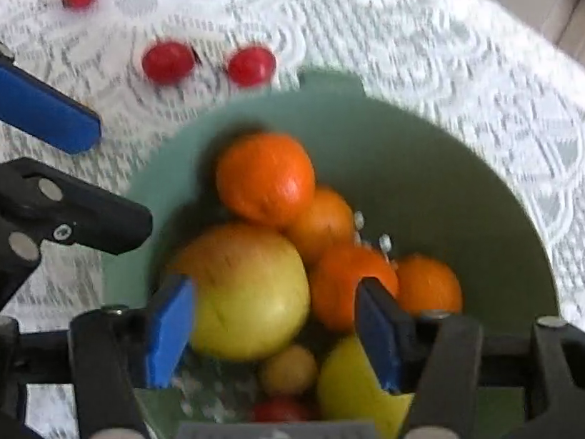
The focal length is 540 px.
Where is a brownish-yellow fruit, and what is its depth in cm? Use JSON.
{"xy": [253, 300], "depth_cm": 21.9}
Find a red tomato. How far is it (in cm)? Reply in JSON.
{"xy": [281, 407], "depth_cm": 23.0}
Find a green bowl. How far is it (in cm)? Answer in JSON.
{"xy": [420, 187], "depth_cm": 27.3}
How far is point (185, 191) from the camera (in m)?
0.252
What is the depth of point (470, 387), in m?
0.071
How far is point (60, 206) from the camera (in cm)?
12.7
